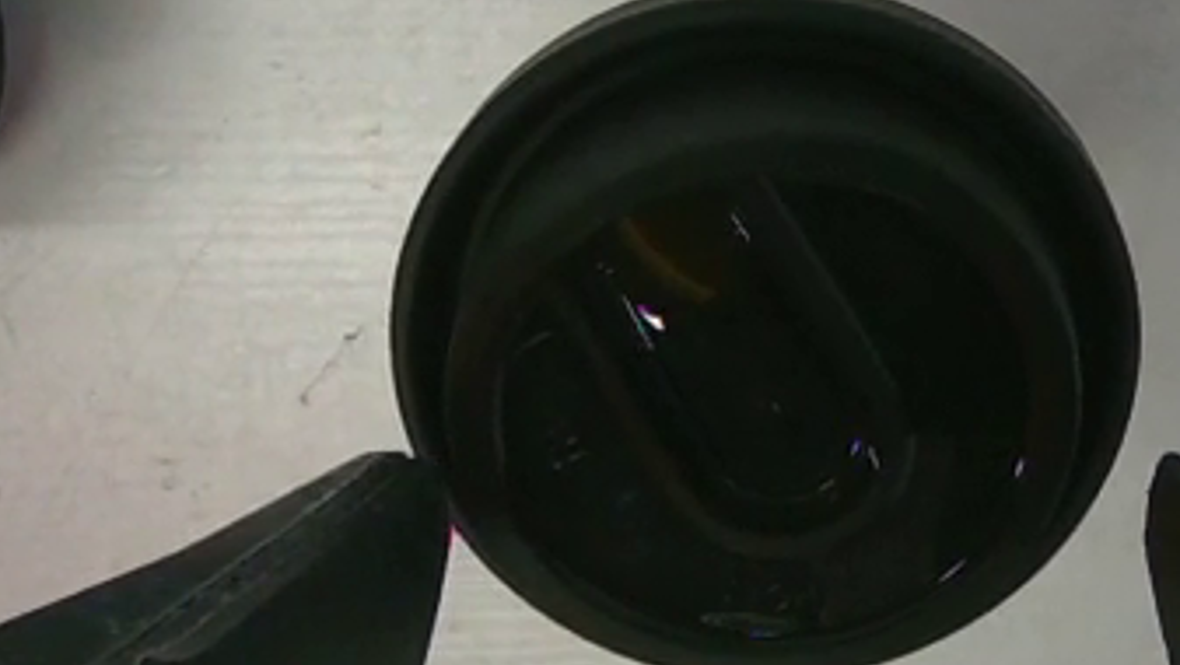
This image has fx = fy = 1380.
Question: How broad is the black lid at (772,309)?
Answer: about 3.2 inches

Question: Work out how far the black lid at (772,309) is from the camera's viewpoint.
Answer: about 5.9 inches

